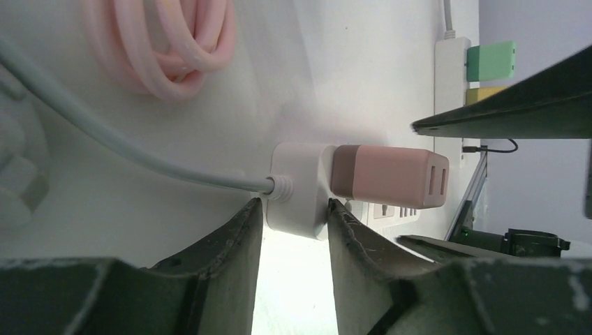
<question>Determine if the end effector, advanced 30 mm along its pointing direction, would still be short of the white socket block at x=301, y=160. Format: JSON</question>
<answer>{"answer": false}</answer>
<question>Side offset from my fingertips to the white socket block at x=301, y=160, in mm? Format: JSON Use signs: + is left.</question>
<answer>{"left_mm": -3}</answer>
